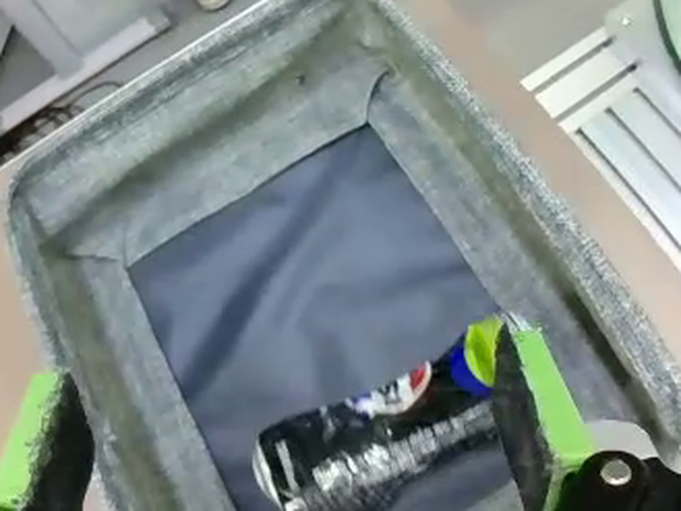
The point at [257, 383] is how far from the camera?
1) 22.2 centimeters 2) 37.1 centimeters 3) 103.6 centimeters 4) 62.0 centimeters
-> 2
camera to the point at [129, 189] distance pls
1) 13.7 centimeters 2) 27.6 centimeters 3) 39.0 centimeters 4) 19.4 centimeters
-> 3
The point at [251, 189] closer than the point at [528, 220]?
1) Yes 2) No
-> 2
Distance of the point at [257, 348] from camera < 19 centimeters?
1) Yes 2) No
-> 2
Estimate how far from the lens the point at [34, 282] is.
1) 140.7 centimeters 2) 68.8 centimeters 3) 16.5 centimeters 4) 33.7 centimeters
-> 4
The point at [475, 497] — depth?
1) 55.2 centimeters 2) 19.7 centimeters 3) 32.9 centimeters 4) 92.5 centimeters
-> 3
